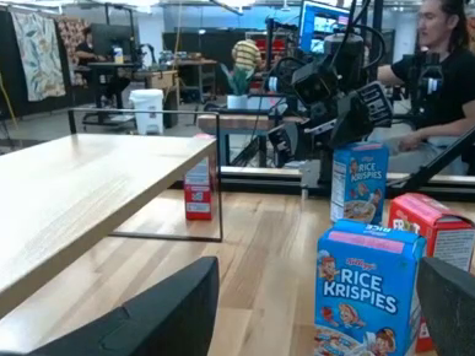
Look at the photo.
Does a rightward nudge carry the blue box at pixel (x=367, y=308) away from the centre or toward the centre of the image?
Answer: away from the centre
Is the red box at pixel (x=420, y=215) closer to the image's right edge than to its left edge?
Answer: yes
